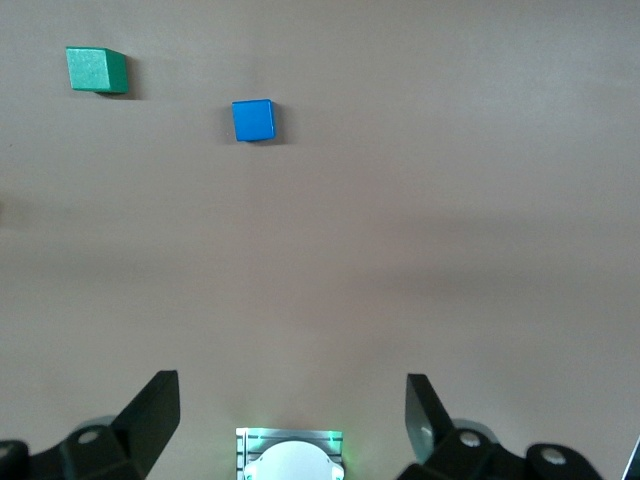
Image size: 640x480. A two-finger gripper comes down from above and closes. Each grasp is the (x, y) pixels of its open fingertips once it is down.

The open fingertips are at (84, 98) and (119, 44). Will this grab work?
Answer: Yes

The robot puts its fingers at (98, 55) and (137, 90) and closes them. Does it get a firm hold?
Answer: No

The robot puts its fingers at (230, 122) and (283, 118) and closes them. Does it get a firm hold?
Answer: Yes

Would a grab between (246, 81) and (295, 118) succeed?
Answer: No

